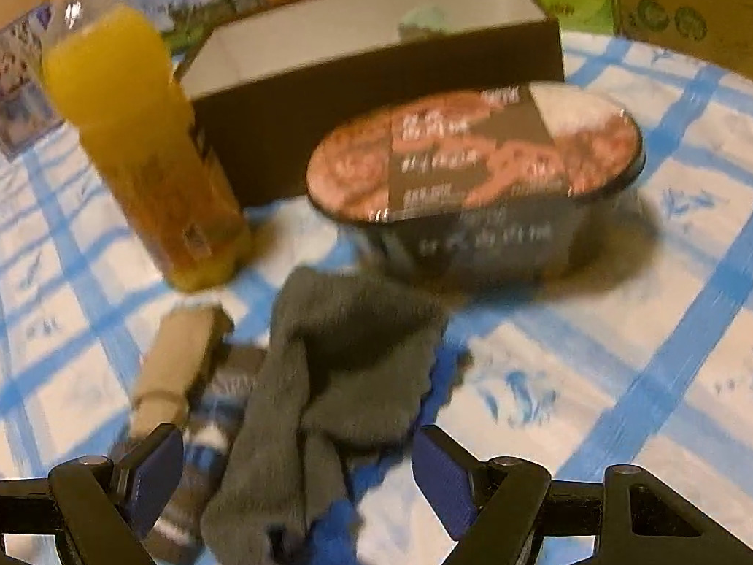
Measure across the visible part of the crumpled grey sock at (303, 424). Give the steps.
True size ≈ 8.2 cm
Endpoints: (245, 404), (386, 453)
Size in pixels = √((386 − 245)² + (453 − 404)²) = 149 px
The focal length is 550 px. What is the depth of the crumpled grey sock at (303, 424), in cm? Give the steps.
Distance from the camera = focal length × true size / size in pixels = 550 × 8.2 / 149 = 30.3 cm
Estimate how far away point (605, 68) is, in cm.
46.4
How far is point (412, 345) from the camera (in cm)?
31.1
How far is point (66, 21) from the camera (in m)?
0.308
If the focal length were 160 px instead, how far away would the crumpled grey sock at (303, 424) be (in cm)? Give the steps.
Distance from the camera = focal length × true size / size in pixels = 160 × 8.2 / 149 = 8.8 cm
